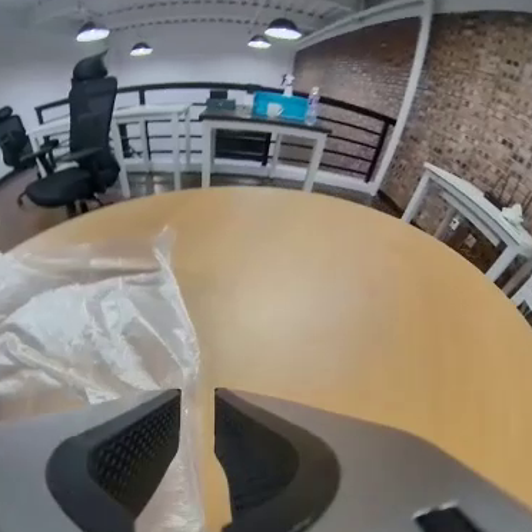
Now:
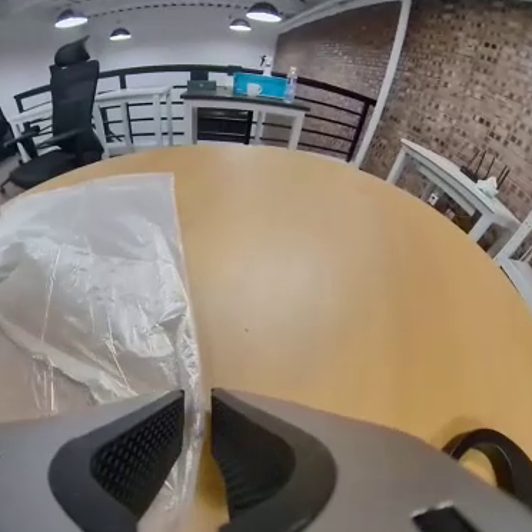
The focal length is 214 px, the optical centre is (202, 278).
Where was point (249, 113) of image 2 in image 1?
[268, 134]
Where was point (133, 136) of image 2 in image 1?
[151, 153]
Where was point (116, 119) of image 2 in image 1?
[135, 135]
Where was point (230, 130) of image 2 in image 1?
[249, 150]
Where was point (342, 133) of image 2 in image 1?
[360, 153]
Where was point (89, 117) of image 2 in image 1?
[106, 136]
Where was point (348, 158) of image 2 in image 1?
[366, 178]
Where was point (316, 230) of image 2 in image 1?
[357, 329]
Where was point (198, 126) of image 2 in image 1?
[216, 145]
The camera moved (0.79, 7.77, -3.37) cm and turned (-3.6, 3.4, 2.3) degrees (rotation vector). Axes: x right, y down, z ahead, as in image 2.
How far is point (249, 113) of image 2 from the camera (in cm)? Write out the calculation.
Match in image 1: (268, 134)
Lens distortion: too large to triangulate
Depth by eye ~ 196.2 cm
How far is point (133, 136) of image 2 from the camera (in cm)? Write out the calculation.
Match in image 1: (151, 153)
Lens distortion: too large to triangulate
Depth by eye ~ 220.4 cm
